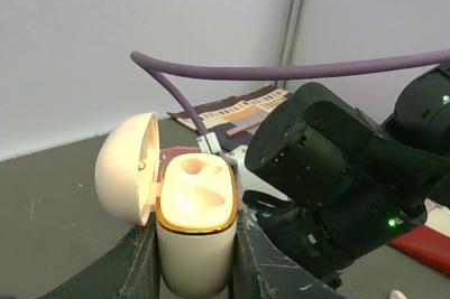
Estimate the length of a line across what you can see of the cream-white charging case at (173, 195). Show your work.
Real size ≈ 5.1 cm
Edge pixels: (119, 127), (230, 267)
Size in the image = √((230 - 119)² + (267 - 127)²) = 179 px
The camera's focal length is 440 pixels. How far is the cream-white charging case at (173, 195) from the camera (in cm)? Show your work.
Depth = focal length × real size / size in the image = 440 × 5.1 / 179 = 12.5 cm
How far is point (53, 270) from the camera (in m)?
0.471
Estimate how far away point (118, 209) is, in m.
0.116
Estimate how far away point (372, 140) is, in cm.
26.2
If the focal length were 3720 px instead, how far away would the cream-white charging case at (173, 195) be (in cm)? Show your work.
Depth = focal length × real size / size in the image = 3720 × 5.1 / 179 = 106.0 cm
